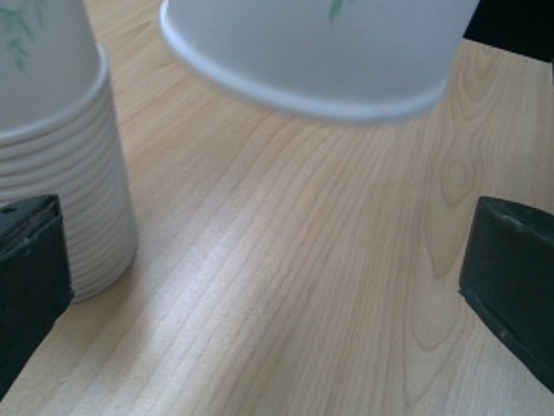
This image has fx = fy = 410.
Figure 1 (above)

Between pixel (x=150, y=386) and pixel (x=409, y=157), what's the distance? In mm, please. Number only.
215
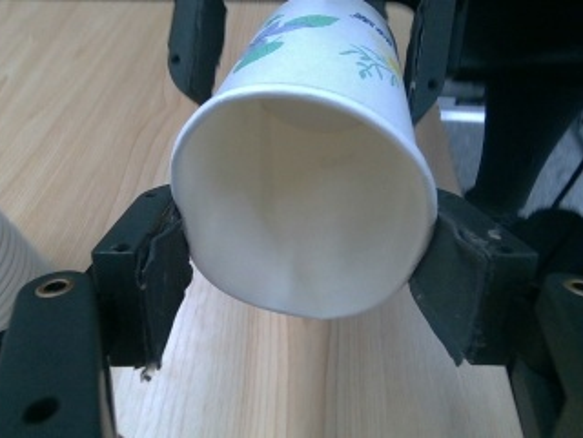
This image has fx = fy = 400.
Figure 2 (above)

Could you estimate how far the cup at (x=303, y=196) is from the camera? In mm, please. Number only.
105
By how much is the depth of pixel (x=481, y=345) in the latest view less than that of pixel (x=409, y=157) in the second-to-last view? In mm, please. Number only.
214
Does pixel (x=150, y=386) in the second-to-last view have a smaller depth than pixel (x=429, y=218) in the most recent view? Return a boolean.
false
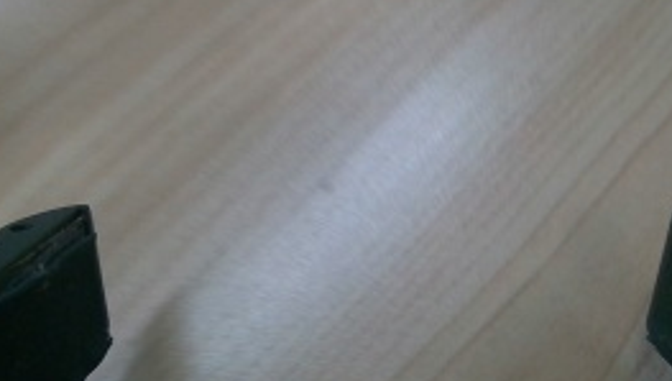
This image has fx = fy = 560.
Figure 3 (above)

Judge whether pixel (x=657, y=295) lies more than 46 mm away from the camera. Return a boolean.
true
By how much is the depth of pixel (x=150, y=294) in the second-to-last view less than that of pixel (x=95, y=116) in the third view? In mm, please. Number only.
59
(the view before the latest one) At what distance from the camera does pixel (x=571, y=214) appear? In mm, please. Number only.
354
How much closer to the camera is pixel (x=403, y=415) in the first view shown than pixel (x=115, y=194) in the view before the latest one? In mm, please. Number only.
91
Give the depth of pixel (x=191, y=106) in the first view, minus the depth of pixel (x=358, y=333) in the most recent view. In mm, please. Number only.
185
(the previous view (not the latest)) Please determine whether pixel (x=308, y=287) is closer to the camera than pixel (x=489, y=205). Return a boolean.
true
